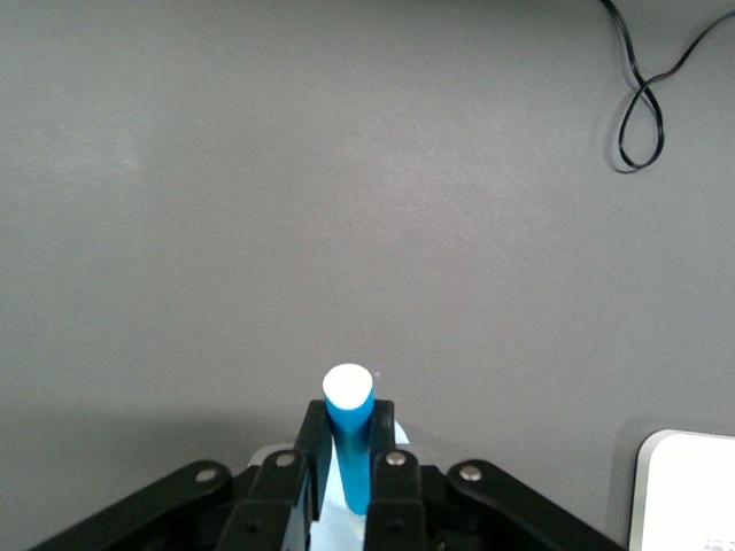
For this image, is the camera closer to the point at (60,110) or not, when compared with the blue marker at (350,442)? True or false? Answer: false
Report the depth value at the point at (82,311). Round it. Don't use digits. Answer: thirty-three centimetres
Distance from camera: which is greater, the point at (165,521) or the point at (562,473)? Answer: the point at (562,473)
